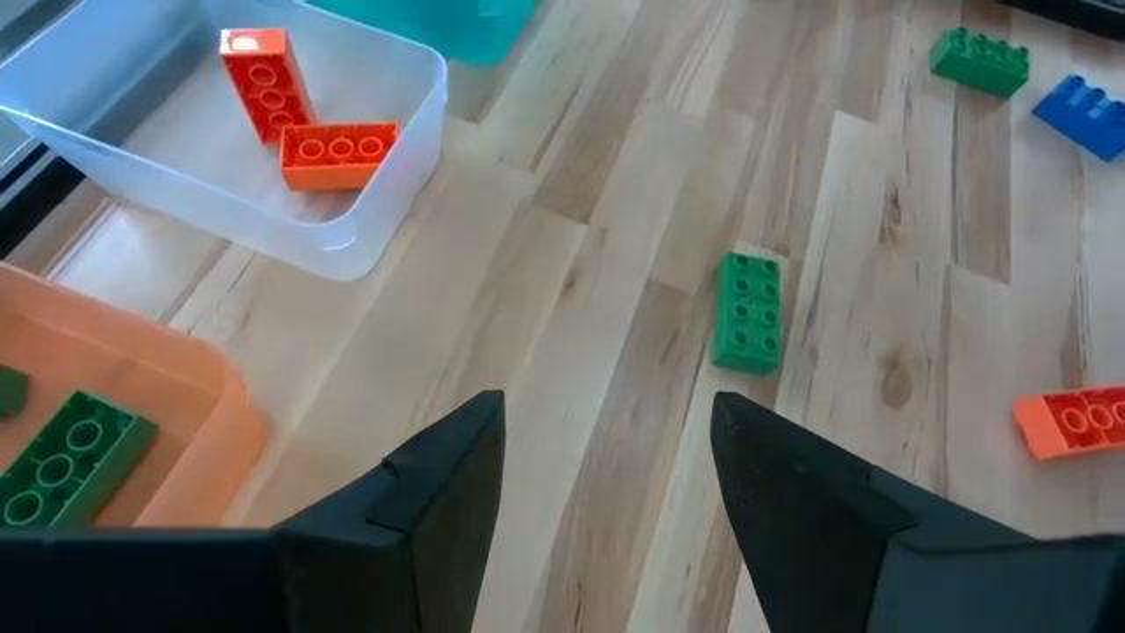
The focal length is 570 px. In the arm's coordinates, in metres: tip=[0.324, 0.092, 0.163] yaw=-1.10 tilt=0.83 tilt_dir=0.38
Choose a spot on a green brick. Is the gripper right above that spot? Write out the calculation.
Green brick: pixel (749, 308)
Going straight down, the gripper lands at: (553, 536)
Error right in the image ≈ 0.102 m
Error up in the image ≈ 0.114 m
Image right, in the arm's axes = (cos(yaw), sin(yaw)) = (cos(-1.10), sin(-1.10)) = (0.454, -0.891)
Image up, in the arm's axes = (-sin(yaw), cos(yaw)) = (0.891, 0.454)
Move = error right × image right + error up × image up = 0.102 × (0.454, -0.891) + 0.114 × (0.891, 0.454) = (0.148, -0.039) m
New position = tip + move = (0.324, 0.092) + (0.148, -0.039) = (0.472, 0.053) m
Distance to move = √(0.148² + (-0.039)²) = 0.153 m
Lined up (within 0.02 m)? 0.153 ≥ 0.02, so no
